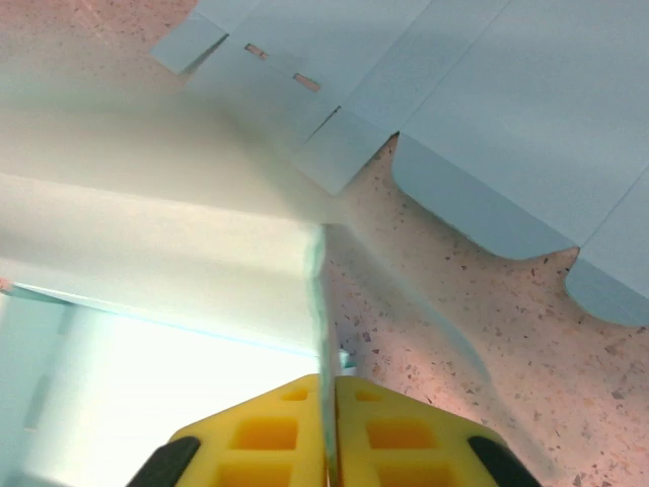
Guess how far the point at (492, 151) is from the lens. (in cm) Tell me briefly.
The point at (492, 151) sits about 19.5 centimeters away.

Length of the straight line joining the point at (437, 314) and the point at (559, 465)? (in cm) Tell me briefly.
It's about 7.4 centimeters.

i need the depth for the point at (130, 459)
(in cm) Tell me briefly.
I'd say 19.0 centimeters.

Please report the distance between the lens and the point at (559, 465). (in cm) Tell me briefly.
About 15.4 centimeters.

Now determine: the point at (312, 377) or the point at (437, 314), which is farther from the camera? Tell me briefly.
It would be the point at (437, 314).

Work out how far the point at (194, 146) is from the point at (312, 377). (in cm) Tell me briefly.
They're about 19.2 centimeters apart.

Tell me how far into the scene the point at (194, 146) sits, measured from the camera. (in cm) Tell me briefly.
Somewhere near 24.0 centimeters.

